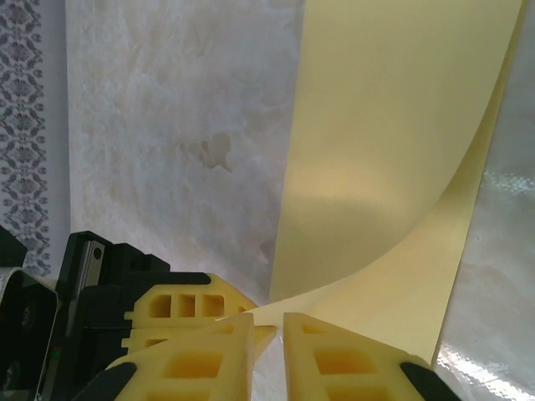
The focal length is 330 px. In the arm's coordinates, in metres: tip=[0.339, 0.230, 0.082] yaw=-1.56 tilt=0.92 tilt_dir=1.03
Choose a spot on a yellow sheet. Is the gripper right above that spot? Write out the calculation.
Yellow sheet: at (393, 301)
Going straight down, the gripper lands at: (396, 282)
Error right in the image ≈ -0.001 m
Error up in the image ≈ -0.009 m
Image right, in the arm's axes = (cos(yaw), sin(yaw)) = (cos(-1.56), sin(-1.56)) = (0.011, -1.000)
Image up, in the arm's axes = (-sin(yaw), cos(yaw)) = (1.000, 0.011)
Move = error right × image right + error up × image up = -0.001 × (0.011, -1.000) + (-0.009) × (1.000, 0.011) = (-0.009, 0.001) m
Target = tip + move = (0.339, 0.230) + (-0.009, 0.001) = (0.330, 0.231) m
Distance to move = √((-0.009)² + 0.001²) = 0.009 m
Lined up (within 0.02 m)? 0.009 < 0.02, so yes
